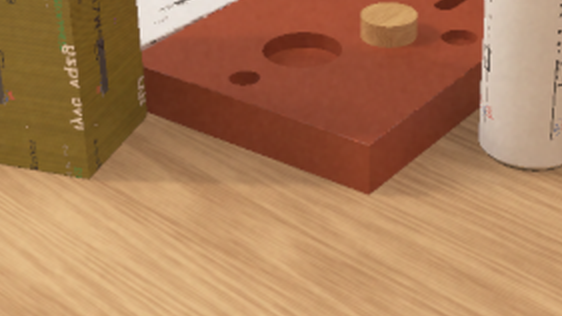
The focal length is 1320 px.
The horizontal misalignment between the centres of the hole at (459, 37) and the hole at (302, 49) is 9 cm.
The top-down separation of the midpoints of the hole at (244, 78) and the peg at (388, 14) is 9 cm.
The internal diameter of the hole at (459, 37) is 2 cm.
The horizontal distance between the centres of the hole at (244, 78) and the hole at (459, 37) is 12 cm.
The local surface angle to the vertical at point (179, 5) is 90°.
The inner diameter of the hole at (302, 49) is 4 cm.
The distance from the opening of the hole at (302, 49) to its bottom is 1 cm.
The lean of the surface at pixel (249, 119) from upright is 0°.
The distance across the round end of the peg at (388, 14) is 3 cm.
